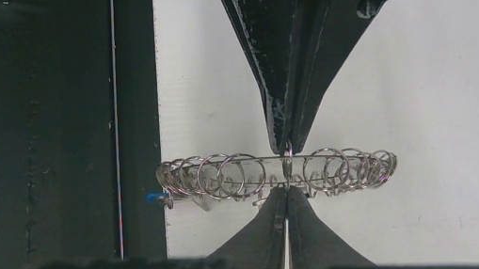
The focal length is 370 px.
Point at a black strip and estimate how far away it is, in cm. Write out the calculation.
Pixel: (143, 219)
Opposite edges: (117, 91), (156, 89)
Size in pixels = sqrt((156 - 117)^2 + (91 - 89)^2) = 39 px
True size ≈ 3.2 cm
Depth = focal length * true size / size in pixels = 370 * 3.2 / 39 = 30.4 cm
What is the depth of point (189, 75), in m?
0.324
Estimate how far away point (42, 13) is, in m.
0.306
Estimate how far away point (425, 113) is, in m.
0.361
